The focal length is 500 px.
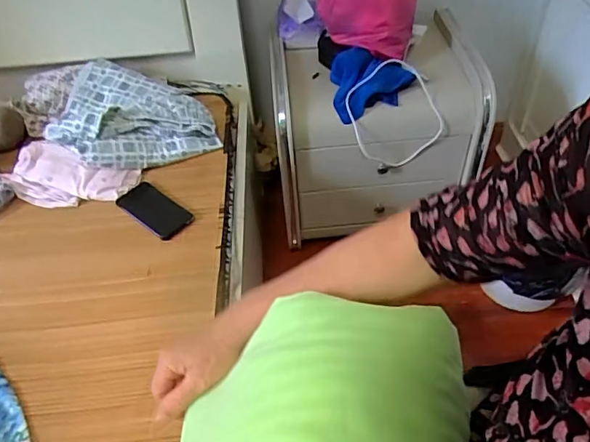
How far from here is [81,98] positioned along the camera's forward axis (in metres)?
1.09

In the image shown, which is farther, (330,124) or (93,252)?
(330,124)

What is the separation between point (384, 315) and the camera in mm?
419

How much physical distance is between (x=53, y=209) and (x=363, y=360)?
79.6cm

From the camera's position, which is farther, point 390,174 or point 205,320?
point 390,174

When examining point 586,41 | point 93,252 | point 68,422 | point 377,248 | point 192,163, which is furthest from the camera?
point 586,41

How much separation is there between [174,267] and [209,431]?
0.46 meters

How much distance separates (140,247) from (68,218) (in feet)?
0.60

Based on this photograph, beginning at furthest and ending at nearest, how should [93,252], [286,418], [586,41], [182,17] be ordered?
[586,41]
[182,17]
[93,252]
[286,418]

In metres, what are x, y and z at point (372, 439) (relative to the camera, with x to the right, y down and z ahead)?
(0.051, 0.144, 0.327)

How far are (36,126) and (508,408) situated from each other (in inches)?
43.70

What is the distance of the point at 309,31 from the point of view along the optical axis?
3.870 feet

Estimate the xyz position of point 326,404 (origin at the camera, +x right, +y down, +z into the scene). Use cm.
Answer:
(2.1, 12.6, 34.2)

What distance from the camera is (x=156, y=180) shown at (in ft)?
3.26

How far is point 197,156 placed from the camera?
3.381 feet

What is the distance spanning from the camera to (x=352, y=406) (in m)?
0.34

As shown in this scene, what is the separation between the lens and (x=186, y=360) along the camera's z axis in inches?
19.04

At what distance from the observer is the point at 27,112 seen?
112.5 centimetres

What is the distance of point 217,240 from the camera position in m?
0.88

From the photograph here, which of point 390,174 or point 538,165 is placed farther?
point 390,174

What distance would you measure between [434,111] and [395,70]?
12.5 centimetres

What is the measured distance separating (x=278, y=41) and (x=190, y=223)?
1.803 ft

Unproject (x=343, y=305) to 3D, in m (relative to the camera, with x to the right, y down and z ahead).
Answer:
(0.040, 0.071, 0.419)
